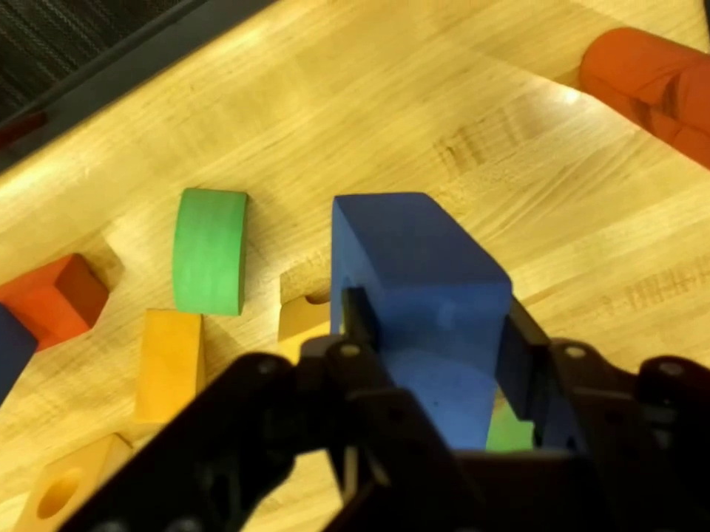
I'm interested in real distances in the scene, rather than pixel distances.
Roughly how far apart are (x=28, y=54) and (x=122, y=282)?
1.08 metres

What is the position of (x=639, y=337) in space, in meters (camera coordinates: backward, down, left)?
(-0.394, 0.051, -0.201)

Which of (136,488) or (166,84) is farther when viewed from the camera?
(166,84)

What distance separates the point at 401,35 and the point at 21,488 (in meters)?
0.45

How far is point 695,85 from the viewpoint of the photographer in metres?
0.21

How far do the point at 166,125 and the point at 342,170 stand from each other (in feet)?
0.33

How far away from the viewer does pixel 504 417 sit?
372 millimetres

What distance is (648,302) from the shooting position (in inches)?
14.90

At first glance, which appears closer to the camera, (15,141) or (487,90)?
(487,90)

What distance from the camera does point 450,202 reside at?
329 mm

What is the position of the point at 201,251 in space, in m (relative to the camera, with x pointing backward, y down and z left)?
(-0.290, -0.008, 0.083)

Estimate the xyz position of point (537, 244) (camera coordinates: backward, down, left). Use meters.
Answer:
(-0.348, -0.014, -0.115)

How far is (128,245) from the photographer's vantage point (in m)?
0.33

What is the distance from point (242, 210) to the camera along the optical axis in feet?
0.99

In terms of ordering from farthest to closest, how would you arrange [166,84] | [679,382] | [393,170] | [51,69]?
[51,69]
[393,170]
[166,84]
[679,382]

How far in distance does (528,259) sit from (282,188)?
0.539 ft

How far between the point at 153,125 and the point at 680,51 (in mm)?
254

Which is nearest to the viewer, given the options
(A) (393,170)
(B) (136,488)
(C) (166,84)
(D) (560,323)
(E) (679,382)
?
(B) (136,488)

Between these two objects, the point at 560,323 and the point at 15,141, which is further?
the point at 15,141

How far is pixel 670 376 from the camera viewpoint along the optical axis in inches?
4.65

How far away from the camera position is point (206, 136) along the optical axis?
0.973ft

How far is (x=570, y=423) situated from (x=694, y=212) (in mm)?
302

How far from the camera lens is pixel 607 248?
35.4cm
